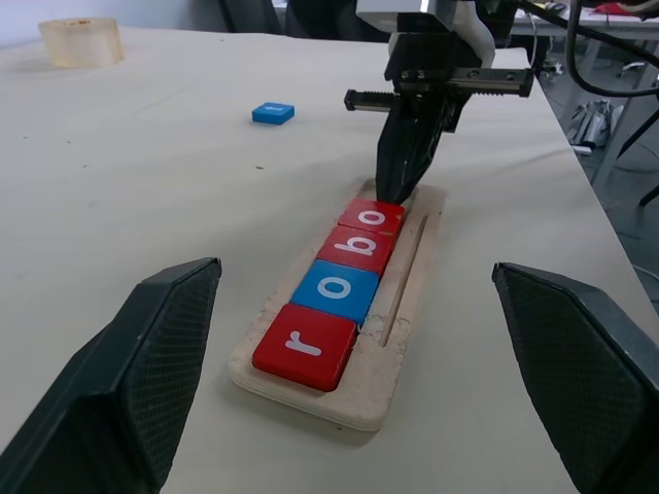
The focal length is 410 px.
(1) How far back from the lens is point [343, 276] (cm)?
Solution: 17.4 centimetres
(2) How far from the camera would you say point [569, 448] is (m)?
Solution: 0.071 metres
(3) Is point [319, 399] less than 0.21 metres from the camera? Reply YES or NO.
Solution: YES
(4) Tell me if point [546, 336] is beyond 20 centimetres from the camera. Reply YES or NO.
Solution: NO
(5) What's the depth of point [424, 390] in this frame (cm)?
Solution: 14.3 centimetres
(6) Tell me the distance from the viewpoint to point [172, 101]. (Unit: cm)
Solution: 40.6 centimetres
